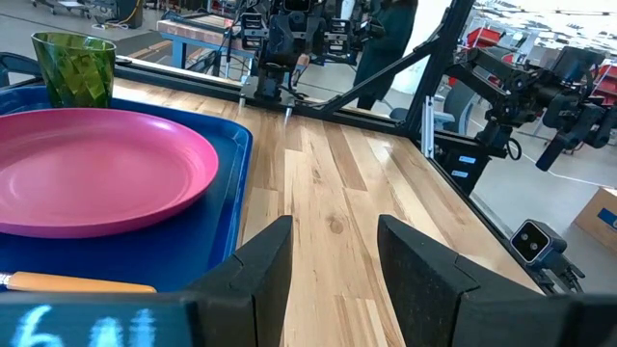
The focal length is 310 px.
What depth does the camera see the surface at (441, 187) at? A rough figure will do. 57 centimetres
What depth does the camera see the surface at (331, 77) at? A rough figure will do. 387 centimetres
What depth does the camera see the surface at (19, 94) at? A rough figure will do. 46 centimetres
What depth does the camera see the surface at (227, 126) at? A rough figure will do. 54 centimetres
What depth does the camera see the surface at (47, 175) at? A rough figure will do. 33 centimetres
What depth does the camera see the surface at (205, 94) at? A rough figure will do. 71 centimetres
